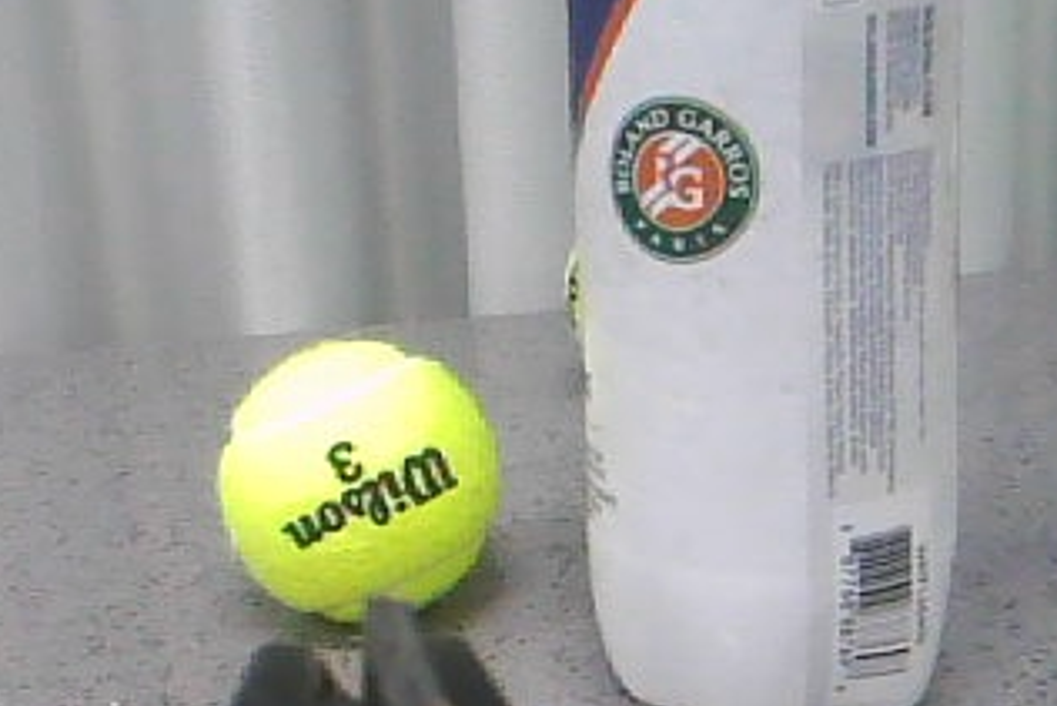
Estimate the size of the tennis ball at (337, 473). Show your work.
Physical span ≈ 6.4 cm
Opposite edges: (228, 437), (489, 524)
Span in pixels = √((489 − 228)² + (524 − 437)²) = 275 px
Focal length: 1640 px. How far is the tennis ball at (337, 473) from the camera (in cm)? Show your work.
Depth = focal length × physical span ÷ span in pixels = 1640 × 6.4 ÷ 275 = 38.2 cm
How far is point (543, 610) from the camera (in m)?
0.396
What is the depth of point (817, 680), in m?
0.319
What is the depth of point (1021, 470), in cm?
45.2
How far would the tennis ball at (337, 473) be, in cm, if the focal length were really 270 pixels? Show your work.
Depth = focal length × physical span ÷ span in pixels = 270 × 6.4 ÷ 275 = 6.3 cm
